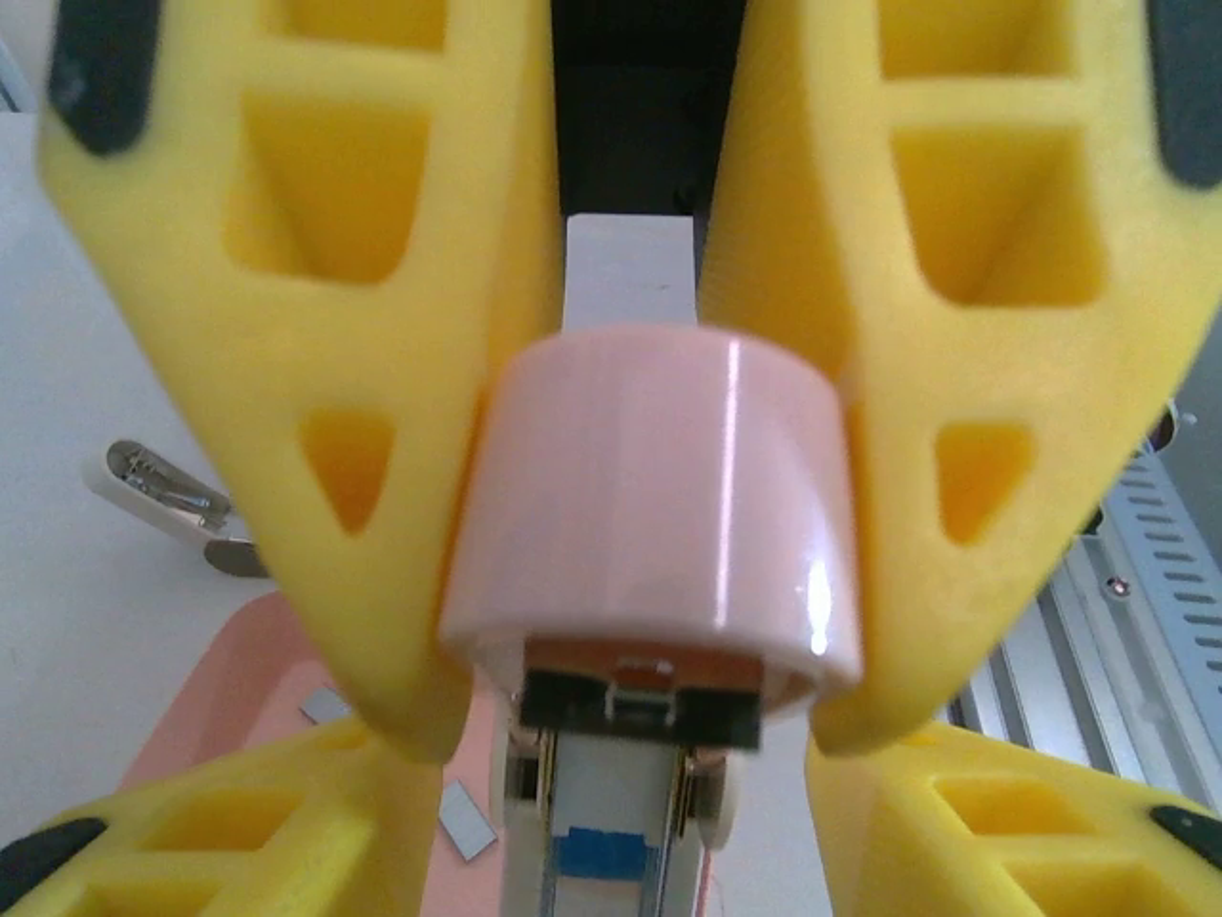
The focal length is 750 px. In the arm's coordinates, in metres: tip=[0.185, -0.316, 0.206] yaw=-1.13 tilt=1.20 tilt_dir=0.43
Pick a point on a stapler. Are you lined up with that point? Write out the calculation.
Stapler: pixel (650, 505)
Going straight down, the gripper lands: below the image
Error right in the image ~ 0.000 m
Error up in the image ~ -0.018 m (measured parallel to the ground, though from here the point appears above the landing spot)
Image right, in the arm's axes = (cos(yaw), sin(yaw)) = (cos(-1.13), sin(-1.13)) = (0.427, -0.904)
Image up, in the arm's axes = (-sin(yaw), cos(yaw)) = (0.904, 0.427)
Move = error right * image right + error up * image up = 0.000 * (0.427, -0.904) + (-0.018) * (0.904, 0.427) = (-0.016, -0.008) m
Goal = tip + move = (0.185, -0.316) + (-0.016, -0.008) = (0.169, -0.324) m
Distance to move = sqrt((-0.016)**2 + (-0.008)**2) = 0.018 m
Lined up (within 0.02 m)? 0.018 < 0.02, so yes
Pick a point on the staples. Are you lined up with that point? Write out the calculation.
Staples: pixel (463, 824)
Going straight down, the gripper lands: below the image
Error right in the image ~ -0.054 m
Error up in the image ~ 0.044 m
Image right, in the arm's axes = (cos(yaw), sin(yaw)) = (cos(-1.13), sin(-1.13)) = (0.427, -0.904)
Image up, in the arm's axes = (-sin(yaw), cos(yaw)) = (0.904, 0.427)
Move = error right * image right + error up * image up = -0.054 * (0.427, -0.904) + 0.044 * (0.904, 0.427) = (0.017, 0.068) m
Goal = tip + move = (0.185, -0.316) + (0.017, 0.068) = (0.202, -0.248) m
Distance to move = sqrt(0.017**2 + 0.068**2) = 0.070 m
Lined up (within 0.02 m)? 0.070 >= 0.02, so no
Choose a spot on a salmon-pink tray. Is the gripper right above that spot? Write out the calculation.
Salmon-pink tray: pixel (231, 669)
Going straight down, the gripper lands: below the image
Error right in the image ~ -0.140 m
Error up in the image ~ 0.089 m
Image right, in the arm's axes = (cos(yaw), sin(yaw)) = (cos(-1.13), sin(-1.13)) = (0.427, -0.904)
Image up, in the arm's axes = (-sin(yaw), cos(yaw)) = (0.904, 0.427)
Move = error right * image right + error up * image up = -0.140 * (0.427, -0.904) + 0.089 * (0.904, 0.427) = (0.021, 0.165) m
Goal = tip + move = (0.185, -0.316) + (0.021, 0.165) = (0.206, -0.151) m
Distance to move = sqrt(0.021**2 + 0.165**2) = 0.166 m
Lined up (within 0.02 m)? 0.166 >= 0.02, so no
